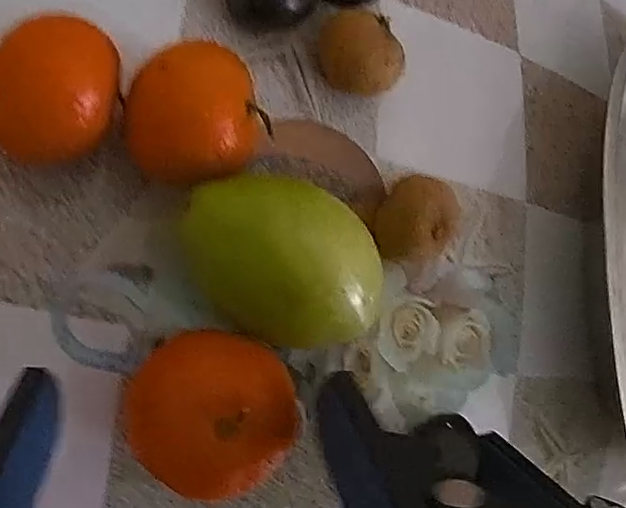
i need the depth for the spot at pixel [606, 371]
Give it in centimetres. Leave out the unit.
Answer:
21.7
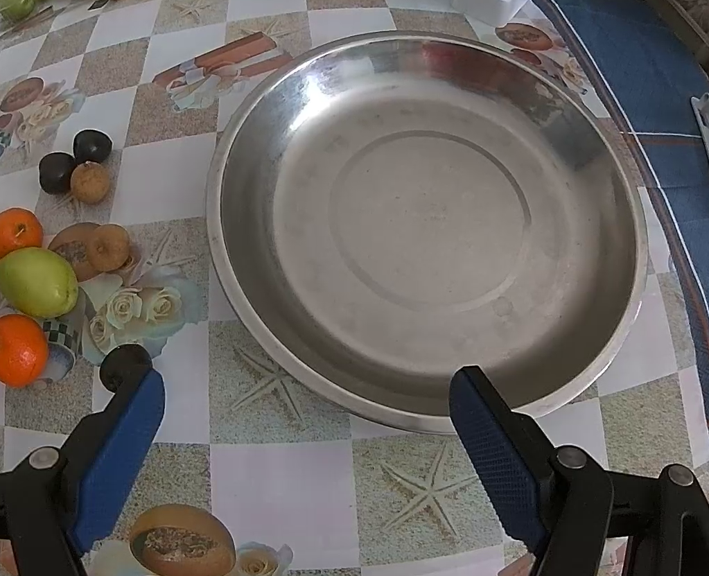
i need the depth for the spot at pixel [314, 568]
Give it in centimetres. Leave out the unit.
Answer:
16.2
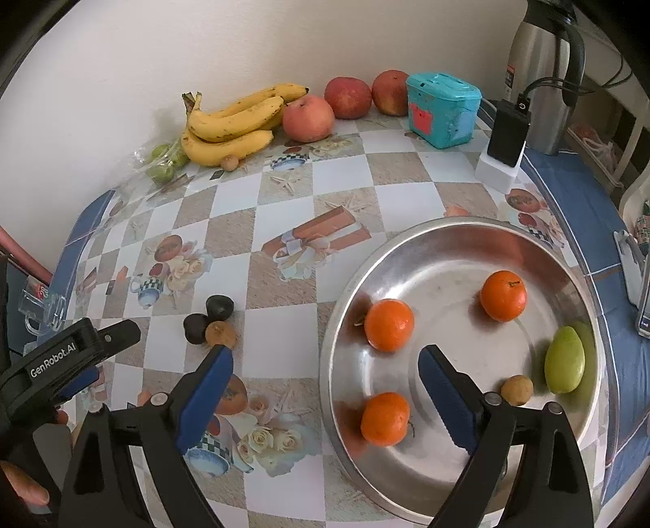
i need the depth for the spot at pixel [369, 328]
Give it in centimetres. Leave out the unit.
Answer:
16.2
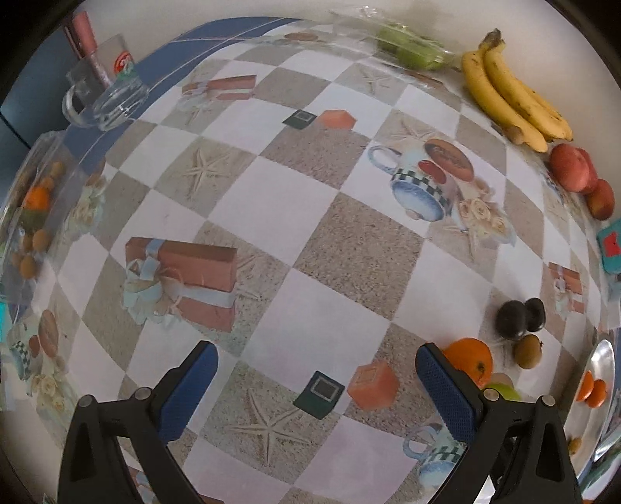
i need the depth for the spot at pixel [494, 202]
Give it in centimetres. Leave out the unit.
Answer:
16.0
